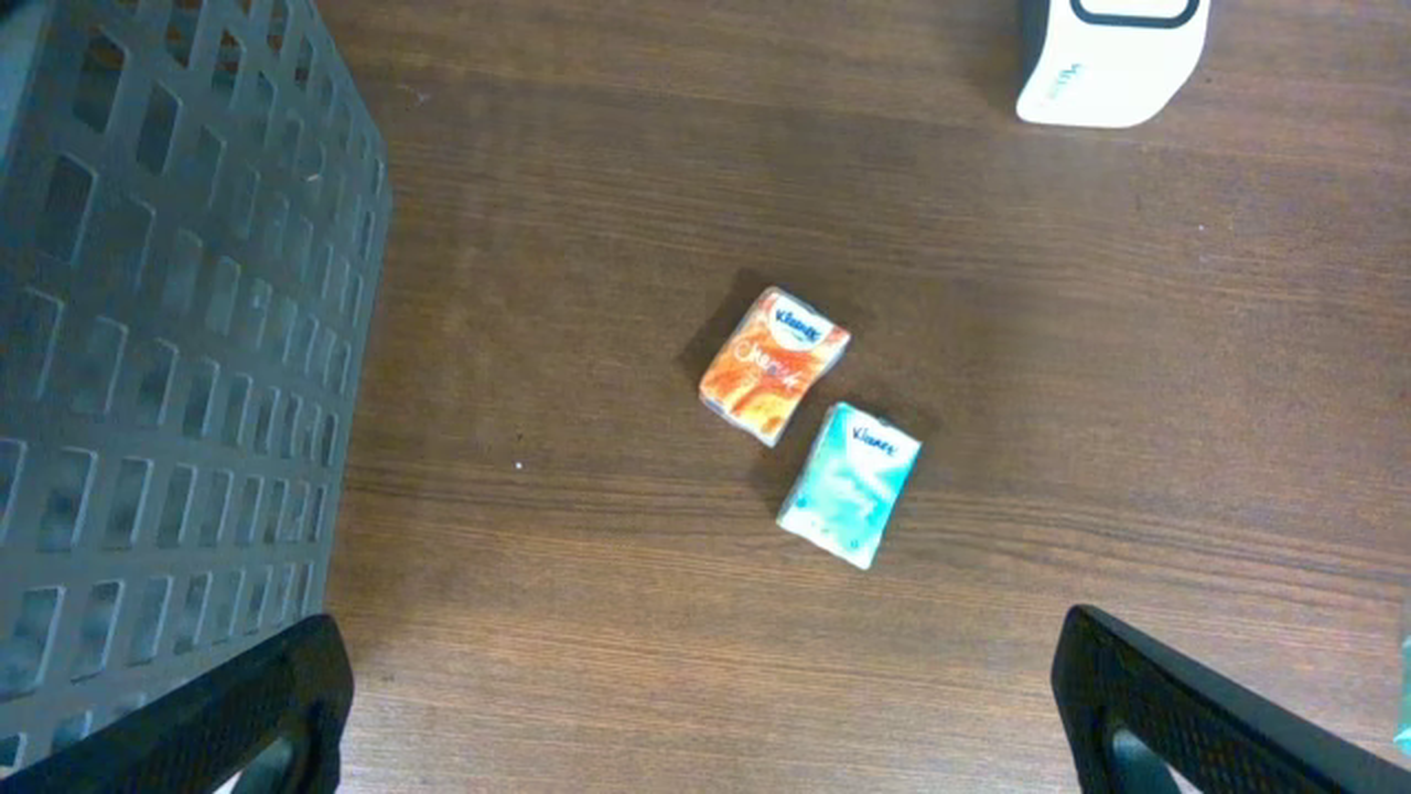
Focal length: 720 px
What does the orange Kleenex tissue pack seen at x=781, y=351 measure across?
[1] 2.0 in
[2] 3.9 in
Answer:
1
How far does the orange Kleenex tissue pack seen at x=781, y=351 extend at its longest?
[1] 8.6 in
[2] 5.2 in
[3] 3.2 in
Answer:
3
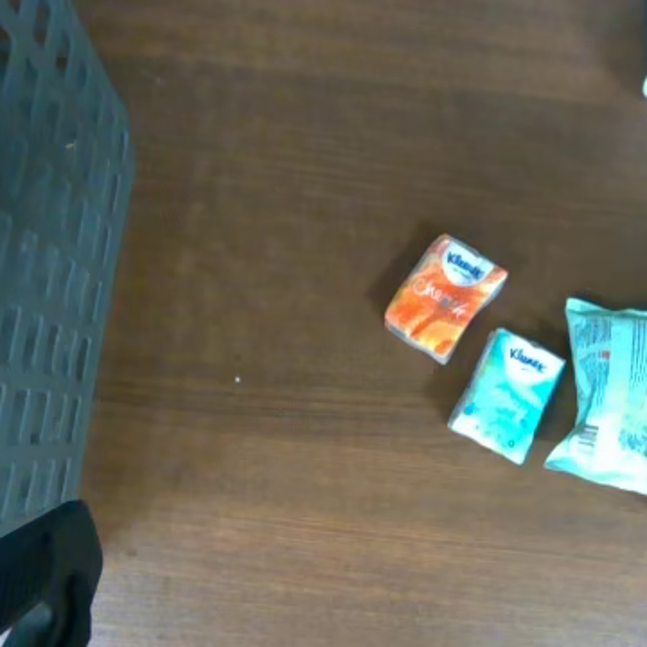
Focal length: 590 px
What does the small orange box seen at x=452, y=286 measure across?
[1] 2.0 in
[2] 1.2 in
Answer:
1
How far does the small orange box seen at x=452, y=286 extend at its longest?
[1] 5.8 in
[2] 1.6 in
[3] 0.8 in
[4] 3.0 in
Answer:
4
